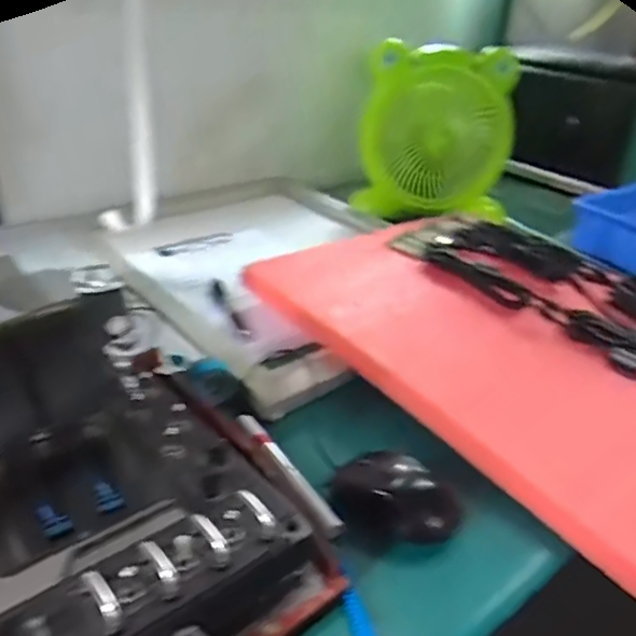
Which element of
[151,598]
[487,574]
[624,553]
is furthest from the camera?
[624,553]

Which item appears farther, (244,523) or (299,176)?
(299,176)

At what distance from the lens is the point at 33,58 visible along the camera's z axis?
30.51 inches

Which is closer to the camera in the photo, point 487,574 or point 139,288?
point 487,574

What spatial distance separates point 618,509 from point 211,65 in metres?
0.916

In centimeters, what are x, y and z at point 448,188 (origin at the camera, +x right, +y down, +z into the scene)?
(21.3, -21.1, 100.5)

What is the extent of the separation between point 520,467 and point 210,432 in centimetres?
48.9

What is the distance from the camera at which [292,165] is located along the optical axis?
1.087 m

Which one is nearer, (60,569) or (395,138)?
(60,569)

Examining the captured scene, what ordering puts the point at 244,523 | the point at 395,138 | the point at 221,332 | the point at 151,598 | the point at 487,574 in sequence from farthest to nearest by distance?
1. the point at 395,138
2. the point at 221,332
3. the point at 487,574
4. the point at 244,523
5. the point at 151,598

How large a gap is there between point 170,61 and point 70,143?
0.331 metres

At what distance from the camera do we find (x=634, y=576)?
2.375ft

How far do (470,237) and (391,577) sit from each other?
0.497m

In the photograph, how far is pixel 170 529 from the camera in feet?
1.153

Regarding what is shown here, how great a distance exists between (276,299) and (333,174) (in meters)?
0.467

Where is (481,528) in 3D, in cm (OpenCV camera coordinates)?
(12.5, 16.2, 47.4)

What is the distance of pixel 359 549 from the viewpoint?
0.457m

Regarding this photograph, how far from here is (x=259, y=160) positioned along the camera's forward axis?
1101mm

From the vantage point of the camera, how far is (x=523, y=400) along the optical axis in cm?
72.6

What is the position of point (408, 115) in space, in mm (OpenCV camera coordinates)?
(145, -326, 995)

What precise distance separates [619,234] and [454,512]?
2.014 ft

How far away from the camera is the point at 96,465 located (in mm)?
400

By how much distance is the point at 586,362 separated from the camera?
2.088ft
